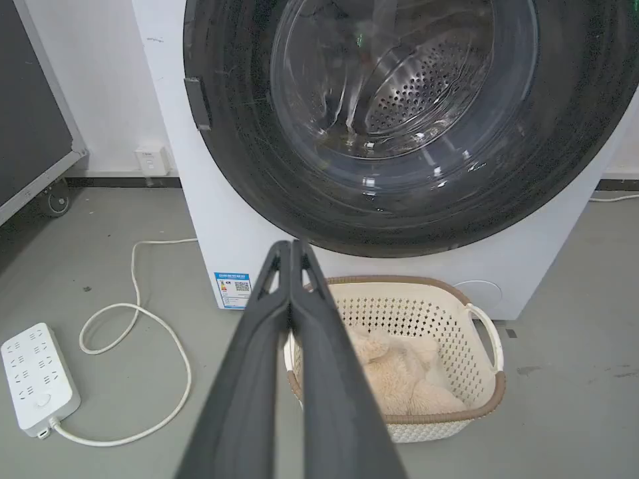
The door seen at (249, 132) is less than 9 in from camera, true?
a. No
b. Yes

a.

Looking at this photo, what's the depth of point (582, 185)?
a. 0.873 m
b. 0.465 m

b.

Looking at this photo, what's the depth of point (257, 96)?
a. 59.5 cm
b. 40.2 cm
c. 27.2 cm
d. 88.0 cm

b.

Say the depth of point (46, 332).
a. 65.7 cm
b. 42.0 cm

a.

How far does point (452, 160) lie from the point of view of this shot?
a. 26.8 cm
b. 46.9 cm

b.

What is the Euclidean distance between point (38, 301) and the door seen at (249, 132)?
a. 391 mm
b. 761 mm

b.

